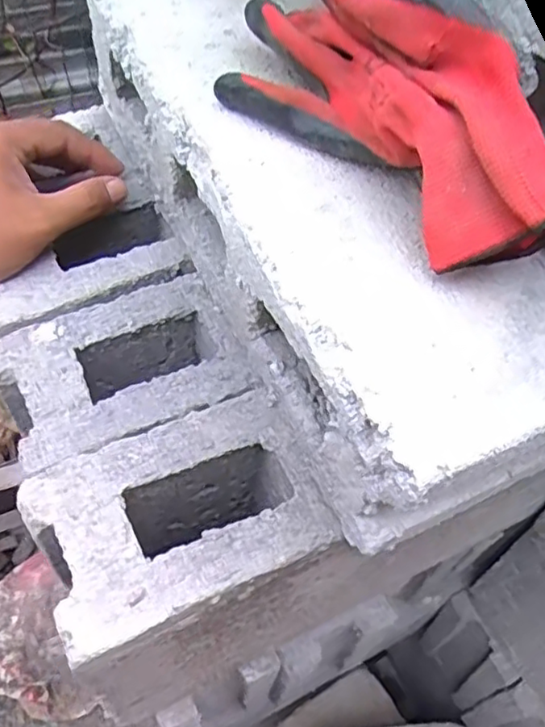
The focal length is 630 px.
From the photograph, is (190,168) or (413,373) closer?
(413,373)

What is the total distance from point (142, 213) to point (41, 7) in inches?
45.12

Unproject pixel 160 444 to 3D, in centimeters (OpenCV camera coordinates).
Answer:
(-5.9, 4.3, 32.6)

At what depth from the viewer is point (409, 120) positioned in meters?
0.265

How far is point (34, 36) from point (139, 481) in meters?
1.349

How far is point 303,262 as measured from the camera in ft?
0.908

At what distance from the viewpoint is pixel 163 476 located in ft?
1.048

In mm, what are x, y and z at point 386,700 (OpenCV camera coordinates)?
(152, 451, 833)

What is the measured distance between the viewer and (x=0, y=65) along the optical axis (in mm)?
1393

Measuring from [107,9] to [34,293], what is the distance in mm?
177

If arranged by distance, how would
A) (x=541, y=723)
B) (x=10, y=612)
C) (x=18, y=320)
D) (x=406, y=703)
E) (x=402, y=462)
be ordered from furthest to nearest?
1. (x=10, y=612)
2. (x=406, y=703)
3. (x=541, y=723)
4. (x=18, y=320)
5. (x=402, y=462)

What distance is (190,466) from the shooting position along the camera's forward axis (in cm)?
32.4

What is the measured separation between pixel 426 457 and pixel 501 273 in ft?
0.337

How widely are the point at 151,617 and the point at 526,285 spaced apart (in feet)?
0.732

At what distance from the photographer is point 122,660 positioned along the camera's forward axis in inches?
11.36

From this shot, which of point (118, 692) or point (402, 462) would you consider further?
point (118, 692)

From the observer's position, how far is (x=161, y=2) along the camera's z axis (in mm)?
380

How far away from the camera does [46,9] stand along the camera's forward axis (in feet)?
4.319

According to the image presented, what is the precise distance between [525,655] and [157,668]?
1.419ft

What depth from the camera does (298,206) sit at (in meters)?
0.296

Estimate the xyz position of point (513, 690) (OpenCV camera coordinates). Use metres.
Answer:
(0.243, 0.331, 0.637)

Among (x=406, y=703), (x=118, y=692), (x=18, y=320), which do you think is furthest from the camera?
(x=406, y=703)

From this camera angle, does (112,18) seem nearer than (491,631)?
Yes
